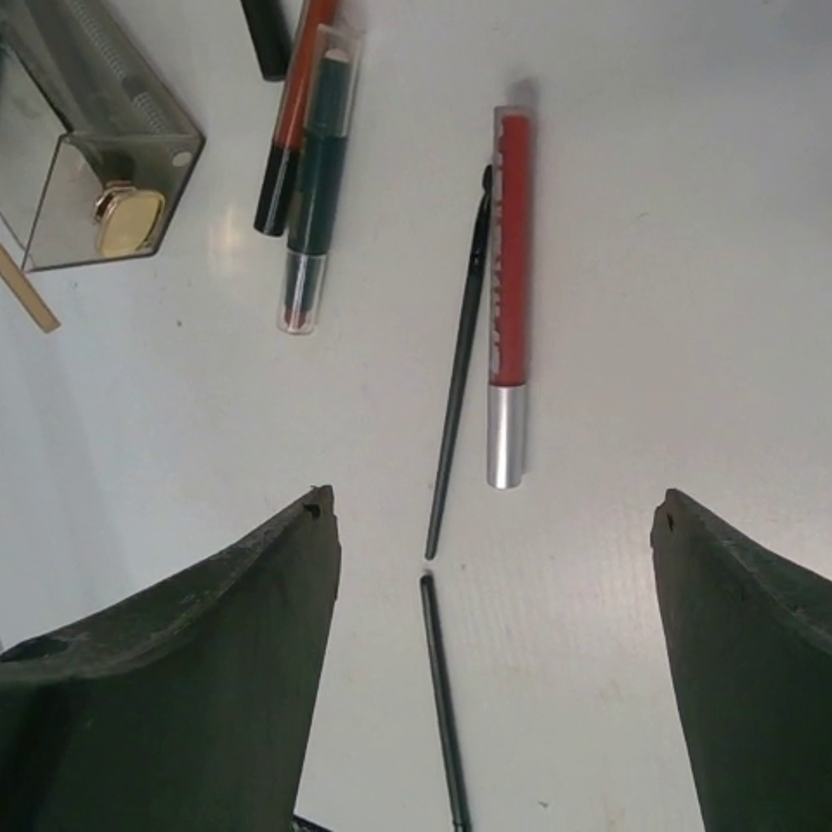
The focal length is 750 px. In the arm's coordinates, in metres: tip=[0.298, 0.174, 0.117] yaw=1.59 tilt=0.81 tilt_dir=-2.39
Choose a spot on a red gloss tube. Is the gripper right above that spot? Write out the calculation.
Red gloss tube: pixel (510, 247)
Where the gripper would land: (696, 379)
Error right in the image ≈ -0.064 m
Error up in the image ≈ 0.037 m
Image right, in the arm's axes = (cos(yaw), sin(yaw)) = (cos(1.59), sin(1.59)) = (-0.019, 1.000)
Image up, in the arm's axes = (-sin(yaw), cos(yaw)) = (-1.000, -0.019)
Move = error right × image right + error up × image up = -0.064 × (-0.019, 1.000) + 0.037 × (-1.000, -0.019) = (-0.036, -0.065) m
Target = tip + move = (0.298, 0.174) + (-0.036, -0.065) = (0.262, 0.109) m
Distance to move = √((-0.036)² + (-0.065)²) = 0.074 m
Lined up (within 0.02 m)? 0.074 ≥ 0.02, so no
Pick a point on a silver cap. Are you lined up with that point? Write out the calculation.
Silver cap: pixel (505, 397)
Where the gripper would land: (696, 379)
Error right in the image ≈ -0.066 m
Error up in the image ≈ -0.016 m
Image right, in the arm's axes = (cos(yaw), sin(yaw)) = (cos(1.59), sin(1.59)) = (-0.019, 1.000)
Image up, in the arm's axes = (-sin(yaw), cos(yaw)) = (-1.000, -0.019)
Move = error right × image right + error up × image up = -0.066 × (-0.019, 1.000) + (-0.016) × (-1.000, -0.019) = (0.017, -0.066) m
Target = tip + move = (0.298, 0.174) + (0.017, -0.066) = (0.315, 0.108) m
Distance to move = √(0.017² + (-0.066)²) = 0.068 m
Lined up (within 0.02 m)? 0.068 ≥ 0.02, so no
